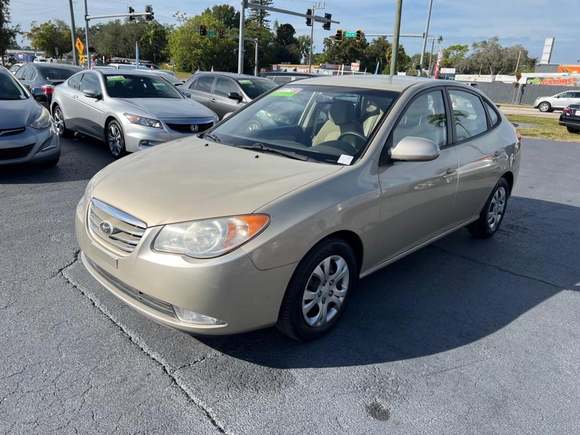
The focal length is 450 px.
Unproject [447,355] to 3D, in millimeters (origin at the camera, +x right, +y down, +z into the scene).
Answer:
(1015, 886, 2920)

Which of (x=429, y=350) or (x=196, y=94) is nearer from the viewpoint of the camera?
(x=429, y=350)

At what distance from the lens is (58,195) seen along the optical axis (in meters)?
5.64

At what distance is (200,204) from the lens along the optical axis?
2.54 meters

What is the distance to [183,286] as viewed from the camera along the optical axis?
237 cm

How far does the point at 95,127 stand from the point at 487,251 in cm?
682

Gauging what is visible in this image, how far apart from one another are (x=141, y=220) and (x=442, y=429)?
1.93 m

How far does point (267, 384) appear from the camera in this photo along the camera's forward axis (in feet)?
8.34

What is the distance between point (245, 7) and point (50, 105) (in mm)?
17321

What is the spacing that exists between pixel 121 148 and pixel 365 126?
5437mm

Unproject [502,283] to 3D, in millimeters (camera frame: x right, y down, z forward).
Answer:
(1878, 586, 4008)

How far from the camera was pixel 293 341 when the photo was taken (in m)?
2.96

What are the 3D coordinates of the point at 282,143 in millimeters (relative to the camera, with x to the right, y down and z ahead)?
(-54, -568, 3465)

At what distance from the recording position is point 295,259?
8.37 feet

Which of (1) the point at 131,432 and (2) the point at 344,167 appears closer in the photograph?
(1) the point at 131,432

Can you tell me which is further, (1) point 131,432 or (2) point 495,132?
(2) point 495,132

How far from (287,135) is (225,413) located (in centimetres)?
211

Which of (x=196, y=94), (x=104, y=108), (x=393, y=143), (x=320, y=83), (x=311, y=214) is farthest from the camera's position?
(x=196, y=94)

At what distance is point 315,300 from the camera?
2.84 metres

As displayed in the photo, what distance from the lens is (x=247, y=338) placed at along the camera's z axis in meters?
2.96

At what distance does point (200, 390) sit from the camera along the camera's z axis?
2.46 meters

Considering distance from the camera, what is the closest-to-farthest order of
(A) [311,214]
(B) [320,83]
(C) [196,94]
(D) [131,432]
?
(D) [131,432], (A) [311,214], (B) [320,83], (C) [196,94]

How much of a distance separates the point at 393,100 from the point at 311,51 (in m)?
53.9
